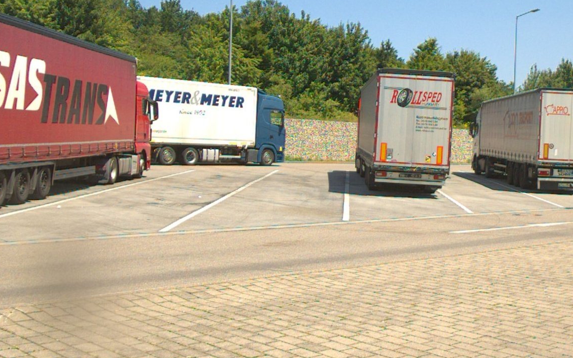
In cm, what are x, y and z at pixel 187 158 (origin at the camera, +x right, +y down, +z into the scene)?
(-499, -99, 4170)

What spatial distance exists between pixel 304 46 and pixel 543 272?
164 ft

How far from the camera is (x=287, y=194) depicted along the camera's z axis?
25.7m

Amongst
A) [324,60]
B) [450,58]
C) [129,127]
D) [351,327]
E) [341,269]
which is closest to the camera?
[351,327]

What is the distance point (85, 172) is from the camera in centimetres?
2395

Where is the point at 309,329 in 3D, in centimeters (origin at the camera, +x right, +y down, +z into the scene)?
(19, 115, 656)

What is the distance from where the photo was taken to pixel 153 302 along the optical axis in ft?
24.8

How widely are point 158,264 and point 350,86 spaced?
164 feet

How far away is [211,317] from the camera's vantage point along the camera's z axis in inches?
272

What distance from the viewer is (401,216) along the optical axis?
66.0 ft

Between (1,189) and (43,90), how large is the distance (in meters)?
2.91

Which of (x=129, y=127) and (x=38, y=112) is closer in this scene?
(x=38, y=112)

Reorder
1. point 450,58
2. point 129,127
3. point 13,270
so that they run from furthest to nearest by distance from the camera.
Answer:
1. point 450,58
2. point 129,127
3. point 13,270

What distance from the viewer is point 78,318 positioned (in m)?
6.88

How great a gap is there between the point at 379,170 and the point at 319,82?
1232 inches

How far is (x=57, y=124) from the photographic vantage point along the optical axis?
2121cm

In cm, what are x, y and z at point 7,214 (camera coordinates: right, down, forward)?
(-579, 71, 1759)

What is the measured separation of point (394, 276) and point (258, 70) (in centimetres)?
4777

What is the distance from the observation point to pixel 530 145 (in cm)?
3264

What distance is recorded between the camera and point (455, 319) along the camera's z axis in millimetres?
7023

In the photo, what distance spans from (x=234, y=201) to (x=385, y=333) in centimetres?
1611

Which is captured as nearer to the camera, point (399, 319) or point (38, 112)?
point (399, 319)
